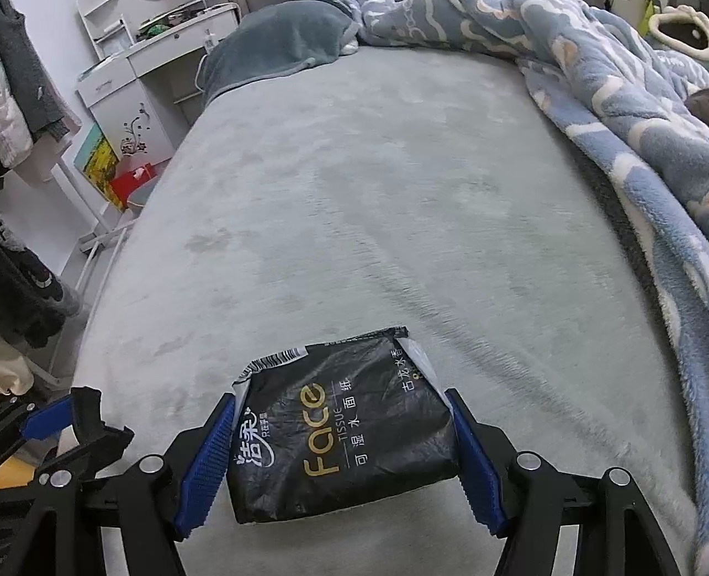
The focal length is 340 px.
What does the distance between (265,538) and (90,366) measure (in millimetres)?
214

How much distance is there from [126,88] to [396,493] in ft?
5.469

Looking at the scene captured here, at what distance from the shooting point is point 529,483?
0.205 feet

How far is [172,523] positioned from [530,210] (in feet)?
0.929

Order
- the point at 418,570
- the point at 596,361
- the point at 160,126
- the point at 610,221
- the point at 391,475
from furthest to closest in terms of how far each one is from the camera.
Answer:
the point at 160,126 → the point at 610,221 → the point at 596,361 → the point at 418,570 → the point at 391,475

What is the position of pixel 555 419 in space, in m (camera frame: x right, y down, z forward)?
(0.103, 0.065, 0.140)

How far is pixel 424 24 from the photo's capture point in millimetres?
563

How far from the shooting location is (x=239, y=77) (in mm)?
665

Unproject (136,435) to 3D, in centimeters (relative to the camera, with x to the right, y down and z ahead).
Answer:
(-14.0, 9.4, 17.0)

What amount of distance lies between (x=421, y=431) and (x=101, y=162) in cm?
169.0

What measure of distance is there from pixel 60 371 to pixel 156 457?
1.126 metres

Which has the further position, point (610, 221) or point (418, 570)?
point (610, 221)

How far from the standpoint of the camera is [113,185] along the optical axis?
1.214m

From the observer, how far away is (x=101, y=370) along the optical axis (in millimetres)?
212

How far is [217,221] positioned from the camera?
0.958 ft

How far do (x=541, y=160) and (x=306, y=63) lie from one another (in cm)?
57.1

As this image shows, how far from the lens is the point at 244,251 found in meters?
0.256

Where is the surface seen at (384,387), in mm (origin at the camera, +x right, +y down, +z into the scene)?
(9, 31, 101)

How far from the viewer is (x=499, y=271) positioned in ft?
0.675

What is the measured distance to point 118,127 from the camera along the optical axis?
3.804 ft

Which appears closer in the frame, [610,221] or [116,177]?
[610,221]

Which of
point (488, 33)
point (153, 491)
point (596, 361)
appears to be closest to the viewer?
point (153, 491)

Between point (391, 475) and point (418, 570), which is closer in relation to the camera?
point (391, 475)
